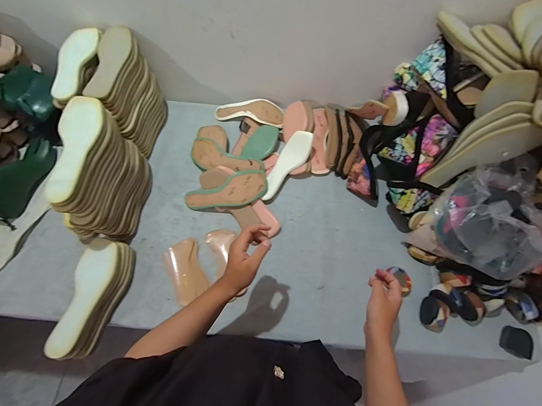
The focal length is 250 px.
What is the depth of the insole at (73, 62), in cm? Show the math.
Edges: (78, 29), (62, 108)
Real size ~ 19.4 cm
Size in the image = sqrt((78 - 62)**2 + (108 - 29)**2) = 81 px
Depth = focal length * real size / size in the image = 250 * 19.4 / 81 = 59.9 cm
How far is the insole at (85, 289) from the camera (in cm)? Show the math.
Edges: (109, 240), (56, 359)
Real size ~ 27.5 cm
Size in the image = sqrt((109 - 56)**2 + (359 - 240)**2) = 130 px
Depth = focal length * real size / size in the image = 250 * 27.5 / 130 = 52.9 cm
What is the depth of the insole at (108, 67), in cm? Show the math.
Edges: (122, 26), (97, 98)
Real size ~ 18.3 cm
Size in the image = sqrt((122 - 97)**2 + (98 - 26)**2) = 76 px
Depth = focal length * real size / size in the image = 250 * 18.3 / 76 = 60.2 cm
